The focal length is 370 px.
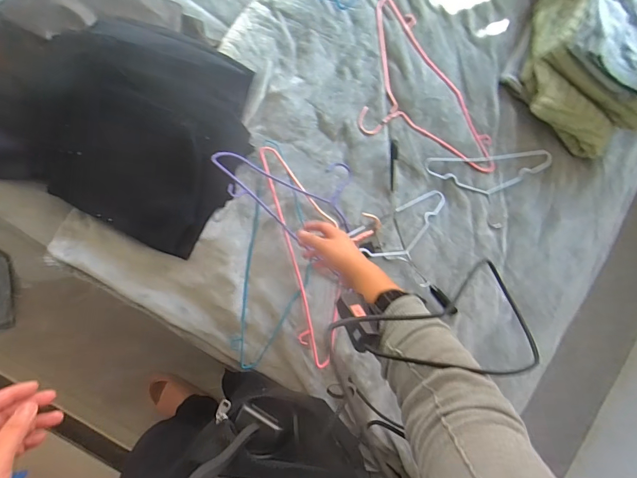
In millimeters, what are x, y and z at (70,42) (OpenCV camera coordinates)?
(-419, -333, 628)

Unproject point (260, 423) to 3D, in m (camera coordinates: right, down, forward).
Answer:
(-0.063, 0.201, 0.414)

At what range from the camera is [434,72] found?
785 millimetres

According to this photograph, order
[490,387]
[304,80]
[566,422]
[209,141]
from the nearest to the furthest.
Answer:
[490,387] → [209,141] → [304,80] → [566,422]

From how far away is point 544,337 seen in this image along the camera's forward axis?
32.31 inches

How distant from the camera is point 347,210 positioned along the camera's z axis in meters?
0.77

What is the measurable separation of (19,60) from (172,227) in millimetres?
377

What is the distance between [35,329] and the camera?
3.917 feet

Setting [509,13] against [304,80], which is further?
[509,13]

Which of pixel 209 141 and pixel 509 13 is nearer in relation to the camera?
pixel 209 141

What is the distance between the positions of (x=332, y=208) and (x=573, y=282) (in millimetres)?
571

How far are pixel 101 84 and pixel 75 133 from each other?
0.10 meters

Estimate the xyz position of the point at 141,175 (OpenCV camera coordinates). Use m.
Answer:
(-0.313, -0.113, 0.660)

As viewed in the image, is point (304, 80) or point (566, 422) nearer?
point (304, 80)

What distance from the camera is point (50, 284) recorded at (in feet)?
3.95

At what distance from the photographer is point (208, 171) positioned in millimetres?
694

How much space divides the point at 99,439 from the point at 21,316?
44.9 centimetres

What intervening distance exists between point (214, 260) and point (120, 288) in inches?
7.34

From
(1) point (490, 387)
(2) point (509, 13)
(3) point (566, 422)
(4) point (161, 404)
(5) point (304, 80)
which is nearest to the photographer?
(1) point (490, 387)

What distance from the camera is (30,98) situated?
64.5 cm

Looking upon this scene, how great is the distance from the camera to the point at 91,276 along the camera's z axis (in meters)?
0.72

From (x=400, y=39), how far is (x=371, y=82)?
0.364ft

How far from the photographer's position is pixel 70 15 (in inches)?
24.96
